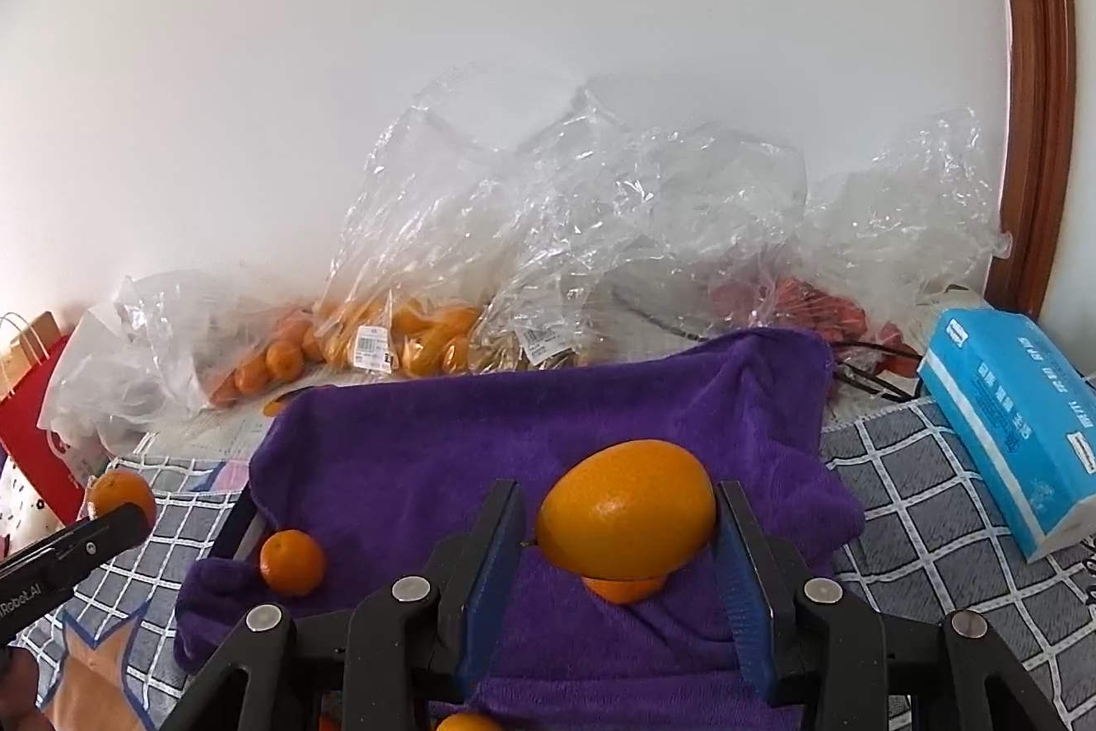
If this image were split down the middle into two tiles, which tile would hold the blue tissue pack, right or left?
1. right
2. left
1
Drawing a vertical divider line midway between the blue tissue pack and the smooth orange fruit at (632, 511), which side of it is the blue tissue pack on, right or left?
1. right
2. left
1
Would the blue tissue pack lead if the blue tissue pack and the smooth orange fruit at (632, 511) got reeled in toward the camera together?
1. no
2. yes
1
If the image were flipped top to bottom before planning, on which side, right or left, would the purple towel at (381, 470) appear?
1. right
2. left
2
